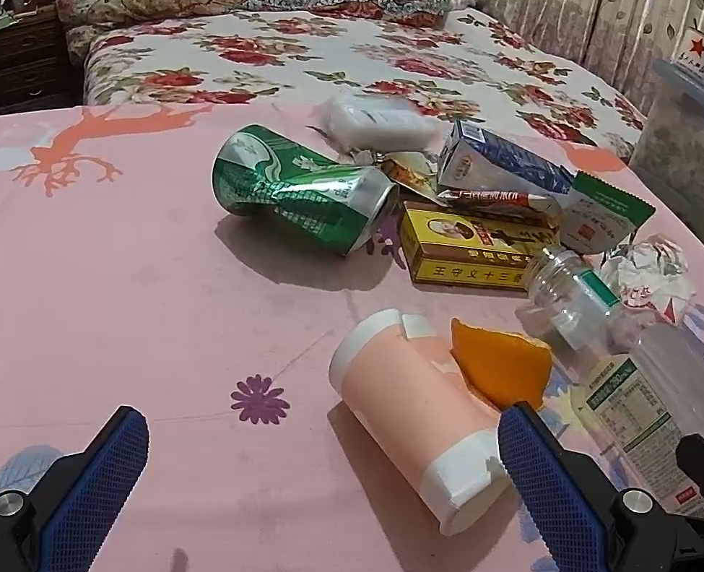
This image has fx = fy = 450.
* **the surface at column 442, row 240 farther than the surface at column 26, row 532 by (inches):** 8.6
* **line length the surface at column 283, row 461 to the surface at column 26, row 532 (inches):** 5.1
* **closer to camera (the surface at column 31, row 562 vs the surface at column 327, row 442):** surface at column 31, row 562
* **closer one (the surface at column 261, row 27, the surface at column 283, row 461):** surface at column 283, row 461
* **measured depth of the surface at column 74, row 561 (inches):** 2.4
